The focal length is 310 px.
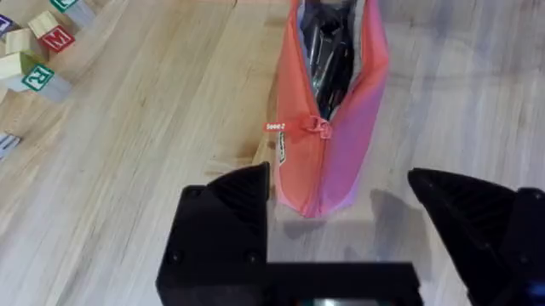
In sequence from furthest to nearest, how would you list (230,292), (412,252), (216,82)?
(216,82)
(412,252)
(230,292)

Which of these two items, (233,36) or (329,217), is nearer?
(329,217)

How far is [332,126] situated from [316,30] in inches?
5.36

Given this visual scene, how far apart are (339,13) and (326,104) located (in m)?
0.10

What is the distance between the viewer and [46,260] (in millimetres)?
322

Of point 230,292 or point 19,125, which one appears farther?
point 19,125

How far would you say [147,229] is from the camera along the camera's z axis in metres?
0.32

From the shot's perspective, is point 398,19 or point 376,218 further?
point 398,19

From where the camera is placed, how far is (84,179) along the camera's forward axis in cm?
34.3

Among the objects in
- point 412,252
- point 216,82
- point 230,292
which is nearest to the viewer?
point 230,292

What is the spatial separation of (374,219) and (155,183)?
0.23 metres

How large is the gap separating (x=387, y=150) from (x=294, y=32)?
155 mm

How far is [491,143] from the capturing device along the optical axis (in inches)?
12.53

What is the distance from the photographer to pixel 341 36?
1.062ft

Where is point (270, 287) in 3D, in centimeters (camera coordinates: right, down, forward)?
(0.0, 4.0, 9.5)

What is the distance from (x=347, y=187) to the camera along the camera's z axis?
0.28 metres

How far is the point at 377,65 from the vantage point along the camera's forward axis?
272 mm

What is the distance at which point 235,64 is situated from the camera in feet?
1.21

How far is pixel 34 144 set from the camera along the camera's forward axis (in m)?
0.36

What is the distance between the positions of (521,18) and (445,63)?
0.11 meters

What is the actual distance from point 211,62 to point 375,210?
0.25 metres

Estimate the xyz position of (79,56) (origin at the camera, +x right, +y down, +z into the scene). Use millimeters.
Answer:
(-239, -126, 390)

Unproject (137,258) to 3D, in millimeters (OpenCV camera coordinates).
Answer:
(-134, 104, 315)
